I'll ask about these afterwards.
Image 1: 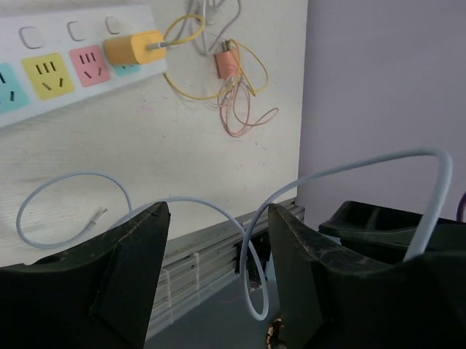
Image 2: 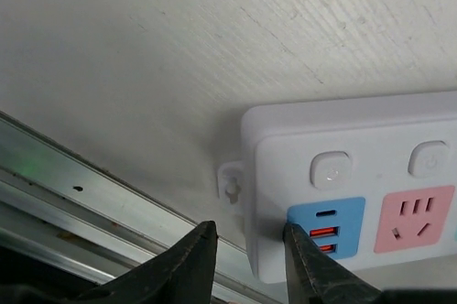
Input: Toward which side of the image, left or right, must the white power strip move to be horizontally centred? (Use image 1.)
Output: right
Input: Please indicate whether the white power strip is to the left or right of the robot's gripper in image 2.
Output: right
